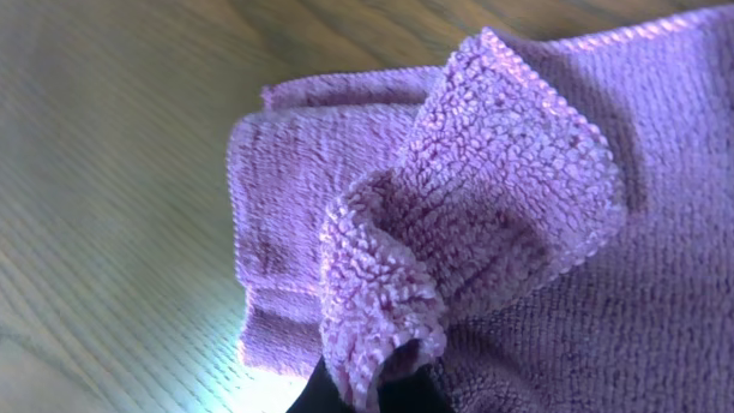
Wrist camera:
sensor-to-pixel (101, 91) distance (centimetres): 18.4
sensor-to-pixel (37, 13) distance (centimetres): 19.4
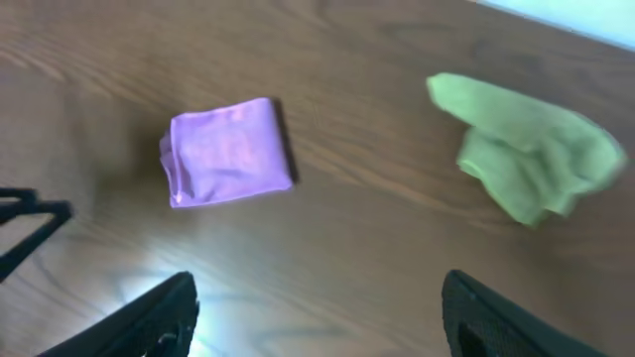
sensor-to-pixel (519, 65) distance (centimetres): 48.4
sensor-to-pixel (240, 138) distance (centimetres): 43.7
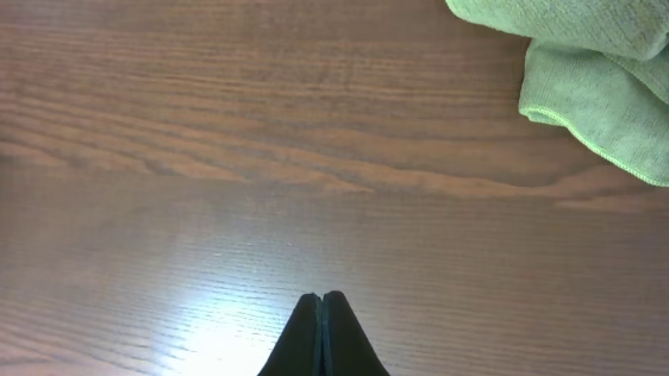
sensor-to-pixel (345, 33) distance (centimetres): 33.1
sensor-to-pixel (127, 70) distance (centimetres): 35.1
